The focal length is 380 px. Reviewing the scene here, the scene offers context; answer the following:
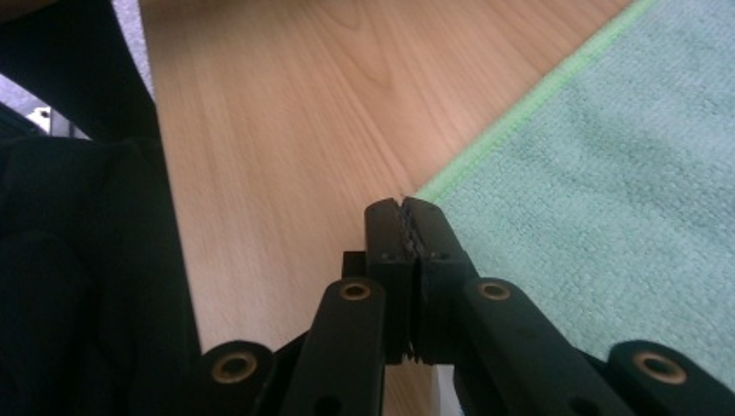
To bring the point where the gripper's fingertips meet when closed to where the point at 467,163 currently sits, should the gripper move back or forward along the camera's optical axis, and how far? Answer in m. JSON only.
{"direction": "forward", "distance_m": 0.025}

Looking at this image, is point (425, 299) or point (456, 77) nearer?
point (425, 299)

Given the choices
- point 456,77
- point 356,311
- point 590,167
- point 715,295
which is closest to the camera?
point 356,311

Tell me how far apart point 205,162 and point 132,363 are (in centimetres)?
8.7

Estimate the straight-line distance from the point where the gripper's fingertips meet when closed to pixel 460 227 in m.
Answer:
0.03

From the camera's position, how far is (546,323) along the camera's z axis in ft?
0.20

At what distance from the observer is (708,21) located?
0.14 m

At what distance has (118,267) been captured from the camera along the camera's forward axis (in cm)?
16.6

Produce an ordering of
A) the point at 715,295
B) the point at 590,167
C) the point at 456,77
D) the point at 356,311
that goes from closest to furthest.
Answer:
the point at 356,311 < the point at 715,295 < the point at 590,167 < the point at 456,77

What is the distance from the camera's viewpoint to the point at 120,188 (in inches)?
7.30

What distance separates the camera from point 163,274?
16.4 cm

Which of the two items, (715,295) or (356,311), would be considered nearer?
(356,311)

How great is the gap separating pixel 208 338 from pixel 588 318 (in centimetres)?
12.1

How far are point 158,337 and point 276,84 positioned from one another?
0.12 meters

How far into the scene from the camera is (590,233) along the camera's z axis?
11.9 cm

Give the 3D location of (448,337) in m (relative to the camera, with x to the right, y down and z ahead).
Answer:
(0.017, 0.026, 0.077)

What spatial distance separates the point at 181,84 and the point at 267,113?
53 mm

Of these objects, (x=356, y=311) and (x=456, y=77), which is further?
(x=456, y=77)

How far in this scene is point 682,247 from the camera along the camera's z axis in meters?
0.11

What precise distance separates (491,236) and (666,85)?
87 millimetres

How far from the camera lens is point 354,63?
0.17 metres

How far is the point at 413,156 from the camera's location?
14.2cm

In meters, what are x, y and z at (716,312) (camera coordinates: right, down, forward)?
(0.098, 0.030, 0.105)

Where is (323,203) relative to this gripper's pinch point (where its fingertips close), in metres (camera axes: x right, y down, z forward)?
(-0.025, -0.008, 0.028)

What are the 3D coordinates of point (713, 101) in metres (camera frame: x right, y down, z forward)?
(0.120, -0.037, 0.130)

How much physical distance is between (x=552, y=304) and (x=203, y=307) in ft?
0.38

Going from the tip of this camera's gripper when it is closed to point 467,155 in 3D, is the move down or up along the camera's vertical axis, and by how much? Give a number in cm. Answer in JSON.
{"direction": "up", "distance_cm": 2.6}
